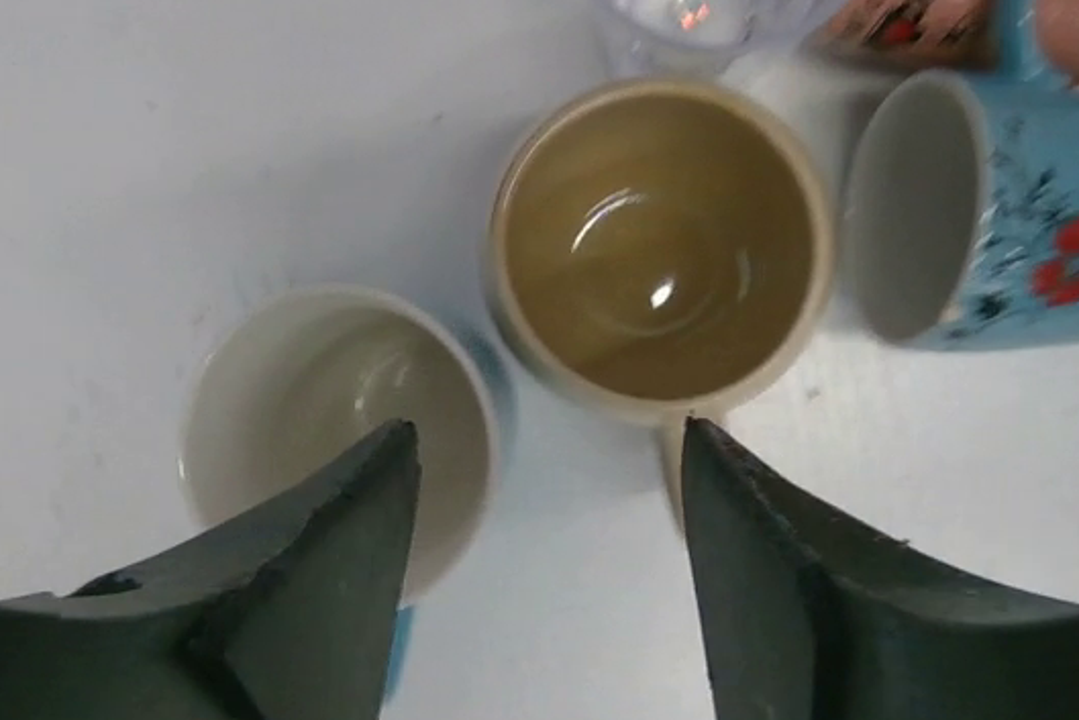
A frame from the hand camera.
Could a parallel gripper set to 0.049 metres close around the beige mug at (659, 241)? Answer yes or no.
no
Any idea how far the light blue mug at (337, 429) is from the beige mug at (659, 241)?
They're about 0.128 metres apart.
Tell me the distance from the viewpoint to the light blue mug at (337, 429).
Maybe 0.274 metres.
